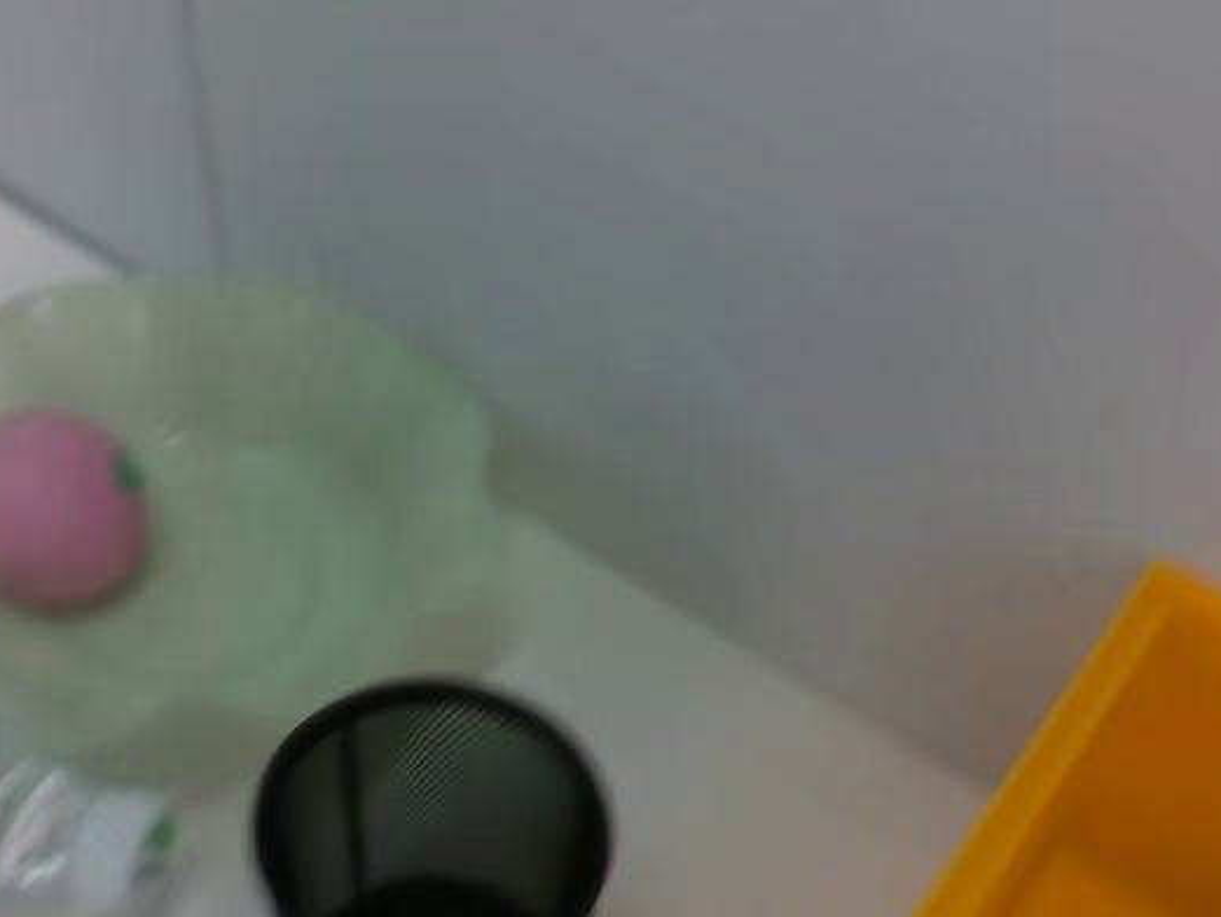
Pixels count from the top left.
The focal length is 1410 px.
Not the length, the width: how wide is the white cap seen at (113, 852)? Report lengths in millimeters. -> approx. 24 millimeters
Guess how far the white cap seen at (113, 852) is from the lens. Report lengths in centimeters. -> approx. 38.5 centimeters
